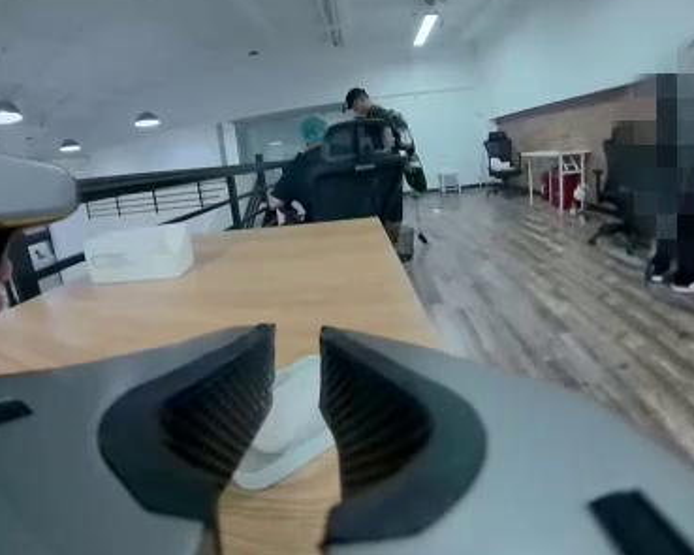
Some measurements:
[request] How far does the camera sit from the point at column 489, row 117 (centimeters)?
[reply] 462 centimeters
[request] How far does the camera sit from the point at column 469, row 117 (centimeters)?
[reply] 472 centimeters
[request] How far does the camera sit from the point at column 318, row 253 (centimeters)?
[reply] 68 centimeters
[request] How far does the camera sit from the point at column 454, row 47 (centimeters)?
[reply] 416 centimeters
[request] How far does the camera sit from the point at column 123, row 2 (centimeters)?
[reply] 166 centimeters
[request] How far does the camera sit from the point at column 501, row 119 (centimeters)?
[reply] 433 centimeters
